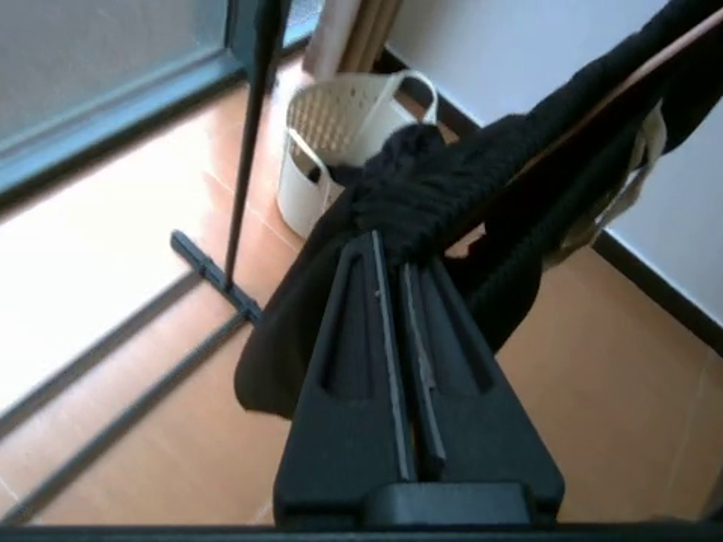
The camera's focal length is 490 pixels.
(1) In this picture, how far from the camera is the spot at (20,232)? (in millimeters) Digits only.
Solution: 1191
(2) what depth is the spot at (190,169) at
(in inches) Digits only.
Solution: 55.8
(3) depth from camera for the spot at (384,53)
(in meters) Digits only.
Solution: 1.729
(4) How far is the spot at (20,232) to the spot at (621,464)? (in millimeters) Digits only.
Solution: 1689
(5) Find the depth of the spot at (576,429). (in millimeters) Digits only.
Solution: 1367
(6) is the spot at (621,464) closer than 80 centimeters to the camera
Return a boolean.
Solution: false
